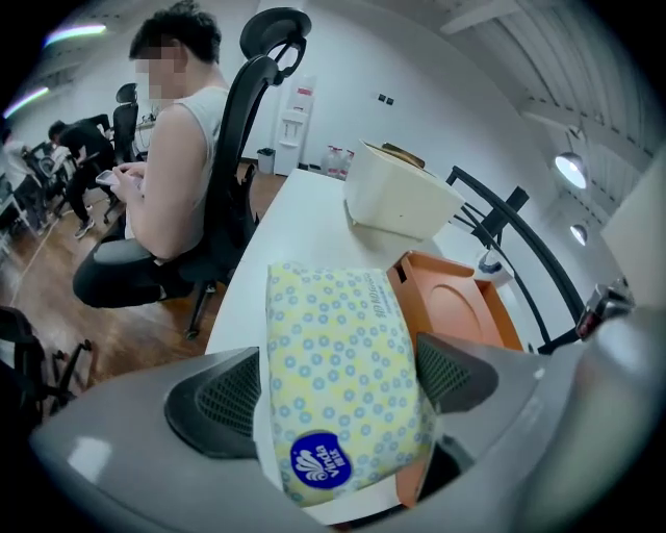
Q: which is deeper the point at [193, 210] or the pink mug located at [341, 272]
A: pink mug not visible
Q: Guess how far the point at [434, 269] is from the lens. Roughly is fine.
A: 16 cm
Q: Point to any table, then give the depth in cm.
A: [302, 231], 24 cm
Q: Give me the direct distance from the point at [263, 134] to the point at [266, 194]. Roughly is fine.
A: 98 cm
